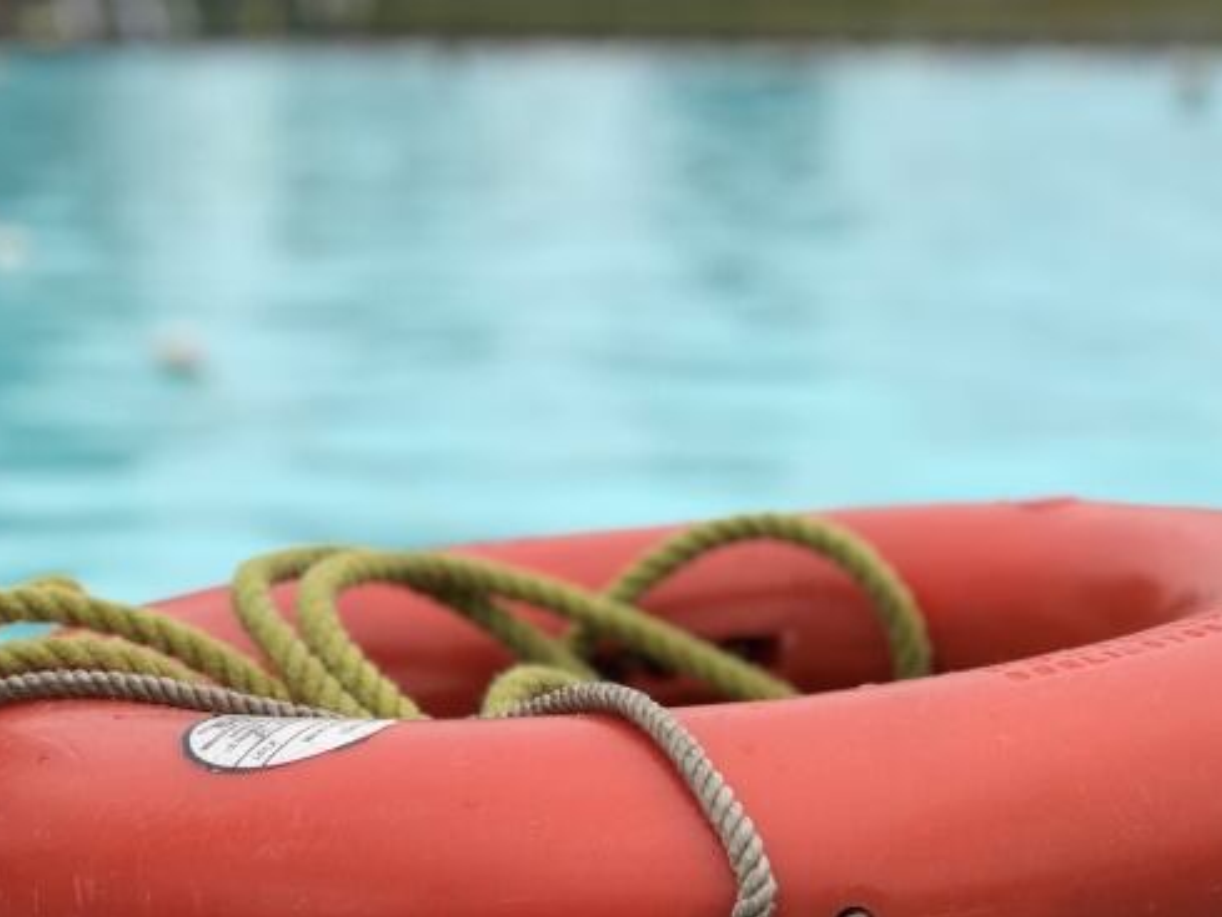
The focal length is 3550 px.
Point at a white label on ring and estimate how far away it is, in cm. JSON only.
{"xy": [271, 740], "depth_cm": 147.1}
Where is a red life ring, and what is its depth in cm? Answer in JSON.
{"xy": [603, 875], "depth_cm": 139.4}
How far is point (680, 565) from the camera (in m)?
1.88
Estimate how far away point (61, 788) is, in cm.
146.8
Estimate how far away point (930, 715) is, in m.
1.44
